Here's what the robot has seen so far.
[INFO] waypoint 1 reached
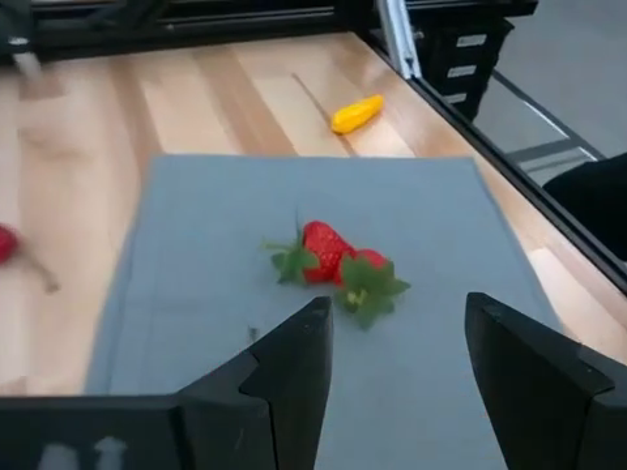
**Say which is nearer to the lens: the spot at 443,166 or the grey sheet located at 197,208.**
The grey sheet located at 197,208

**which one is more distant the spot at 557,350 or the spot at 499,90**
The spot at 499,90

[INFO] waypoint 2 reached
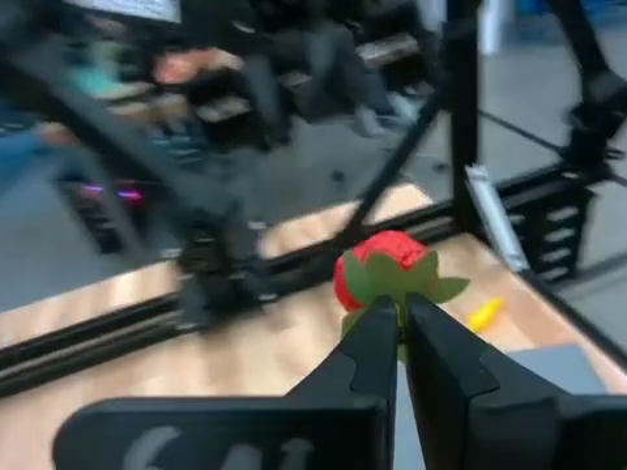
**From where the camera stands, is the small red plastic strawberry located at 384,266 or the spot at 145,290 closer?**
The small red plastic strawberry located at 384,266

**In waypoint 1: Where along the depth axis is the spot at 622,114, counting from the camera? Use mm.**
1961 mm

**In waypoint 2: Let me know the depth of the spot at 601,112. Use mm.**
586 mm

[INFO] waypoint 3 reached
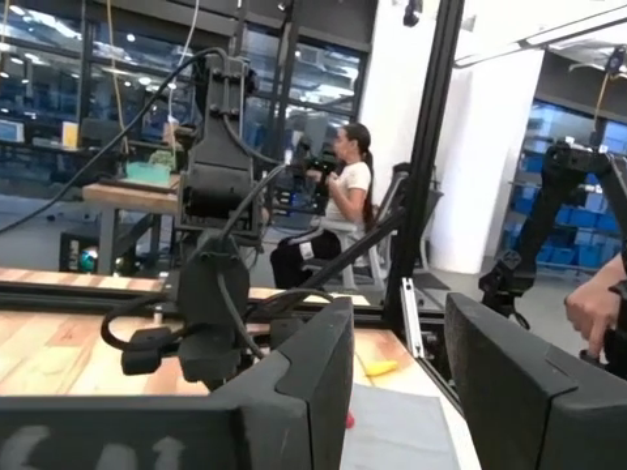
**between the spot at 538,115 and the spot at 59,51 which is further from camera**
The spot at 538,115

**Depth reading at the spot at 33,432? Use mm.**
38 mm

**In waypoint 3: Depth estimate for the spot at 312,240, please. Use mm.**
2457 mm

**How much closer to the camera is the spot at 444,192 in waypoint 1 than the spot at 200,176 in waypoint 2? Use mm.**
212 mm

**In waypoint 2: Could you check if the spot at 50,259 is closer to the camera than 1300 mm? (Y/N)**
N

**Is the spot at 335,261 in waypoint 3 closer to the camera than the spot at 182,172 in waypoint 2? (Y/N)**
N

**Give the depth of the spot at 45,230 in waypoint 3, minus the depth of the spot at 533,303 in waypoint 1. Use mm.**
3467 mm

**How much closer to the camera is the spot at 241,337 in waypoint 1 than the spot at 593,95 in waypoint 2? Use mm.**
360 mm

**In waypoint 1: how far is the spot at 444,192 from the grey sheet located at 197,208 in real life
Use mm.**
168 mm

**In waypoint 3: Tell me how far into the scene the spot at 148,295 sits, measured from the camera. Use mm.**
765 mm

